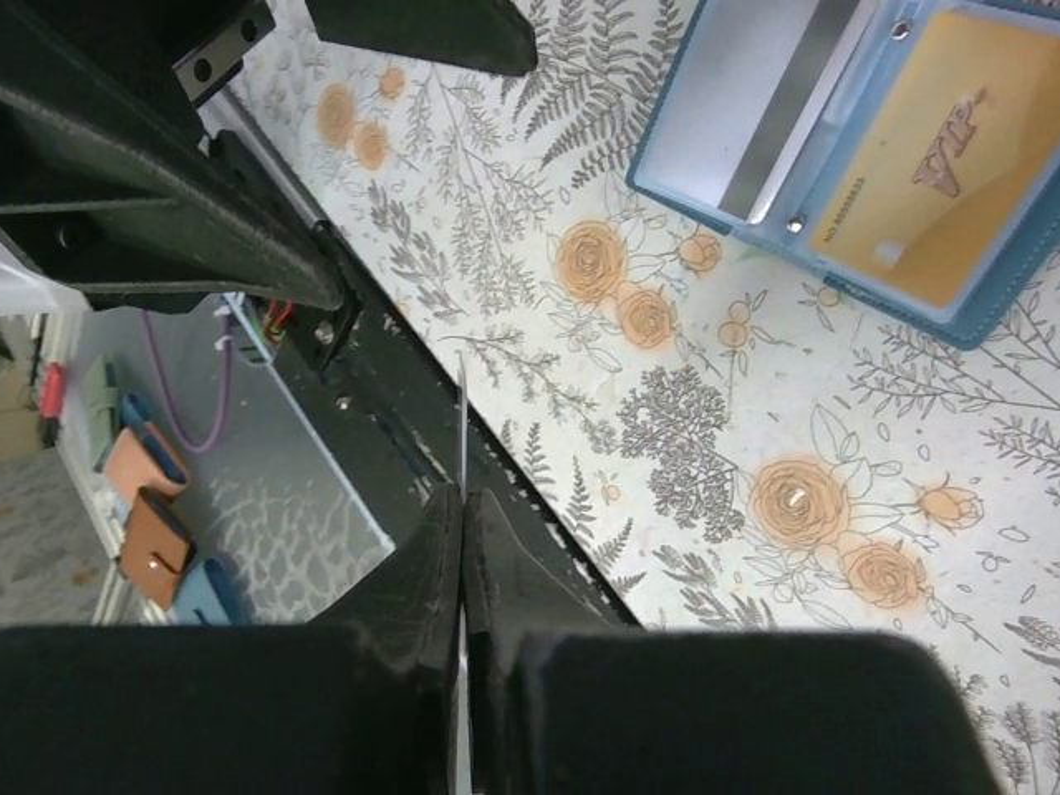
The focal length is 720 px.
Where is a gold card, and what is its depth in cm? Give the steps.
Location: (997, 83)
Edges: (882, 104), (1030, 187)
Size in pixels = √((1030 - 882)² + (187 - 104)²) = 170 px
Real size ≈ 5.5 cm
Distance = focal length · real size / size in pixels = 720 · 5.5 / 170 = 23.3 cm
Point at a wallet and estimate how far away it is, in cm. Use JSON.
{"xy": [158, 547], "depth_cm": 67.2}
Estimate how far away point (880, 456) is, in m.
0.281
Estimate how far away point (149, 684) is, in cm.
3.2
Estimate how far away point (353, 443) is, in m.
0.498
